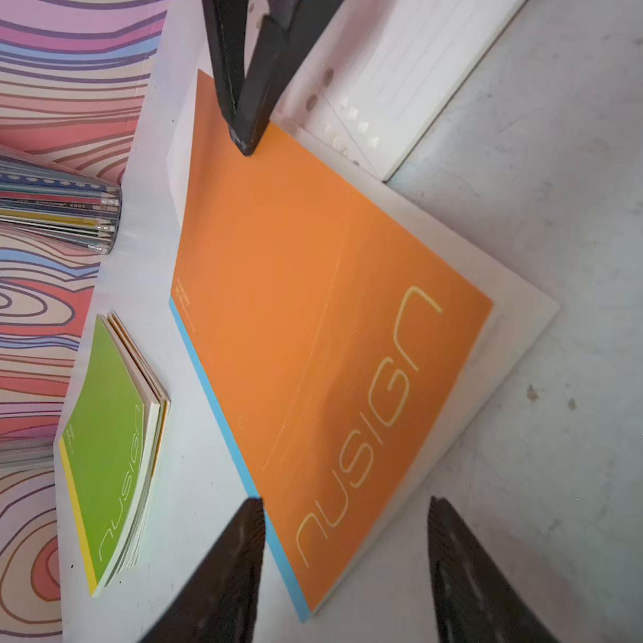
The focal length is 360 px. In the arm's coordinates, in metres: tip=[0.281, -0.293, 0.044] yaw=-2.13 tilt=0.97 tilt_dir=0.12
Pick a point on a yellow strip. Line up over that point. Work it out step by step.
Yellow strip: at (84, 543)
Spot straight below the gripper: (412, 496)
Error right in the picture ≈ -0.315 m
Error up in the picture ≈ -0.078 m
Picture right, in the arm's axes = (cos(yaw), sin(yaw)) = (cos(-2.13), sin(-2.13)) = (-0.531, -0.848)
Picture up, in the arm's axes = (-sin(yaw), cos(yaw)) = (0.848, -0.531)
Move = error right × picture right + error up × picture up = -0.315 × (-0.531, -0.848) + (-0.078) × (0.848, -0.531) = (0.101, 0.309) m
Target = tip + move = (0.281, -0.293) + (0.101, 0.309) = (0.382, 0.016) m
Distance to move = √(0.101² + 0.309²) = 0.325 m
Lined up to begin with (within 0.02 m)? 0.325 ≥ 0.02, so no
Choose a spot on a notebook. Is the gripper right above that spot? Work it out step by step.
Notebook: at (109, 443)
Spot straight below the gripper: (412, 496)
Error right in the picture ≈ -0.296 m
Error up in the picture ≈ -0.001 m
Picture right, in the arm's axes = (cos(yaw), sin(yaw)) = (cos(-2.13), sin(-2.13)) = (-0.531, -0.848)
Picture up, in the arm's axes = (-sin(yaw), cos(yaw)) = (0.848, -0.531)
Move = error right × picture right + error up × picture up = -0.296 × (-0.531, -0.848) + (-0.001) × (0.848, -0.531) = (0.156, 0.252) m
Target = tip + move = (0.281, -0.293) + (0.156, 0.252) = (0.437, -0.041) m
Distance to move = √(0.156² + 0.252²) = 0.296 m
Lined up (within 0.02 m)? 0.296 ≥ 0.02, so no
